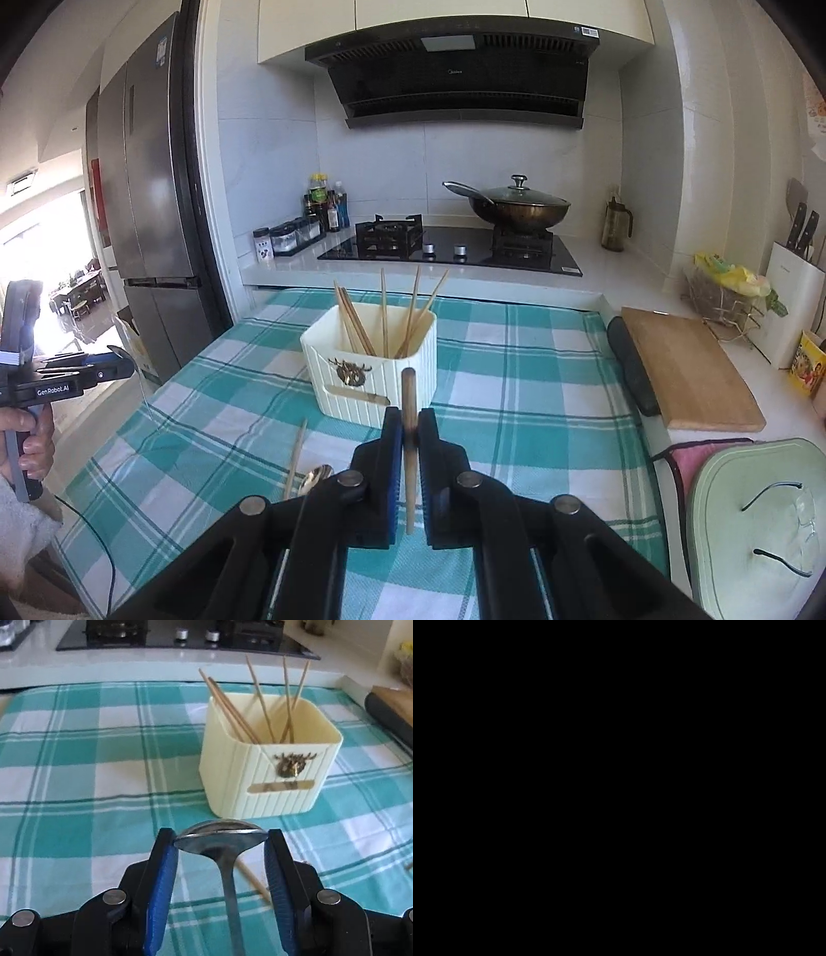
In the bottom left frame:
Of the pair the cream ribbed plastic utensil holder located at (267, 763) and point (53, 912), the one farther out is the cream ribbed plastic utensil holder located at (267, 763).
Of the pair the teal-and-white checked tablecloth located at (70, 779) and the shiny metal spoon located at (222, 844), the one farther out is the teal-and-white checked tablecloth.
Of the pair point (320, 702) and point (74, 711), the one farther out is point (320, 702).
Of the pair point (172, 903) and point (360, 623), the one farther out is point (360, 623).
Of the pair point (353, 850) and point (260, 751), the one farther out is point (353, 850).
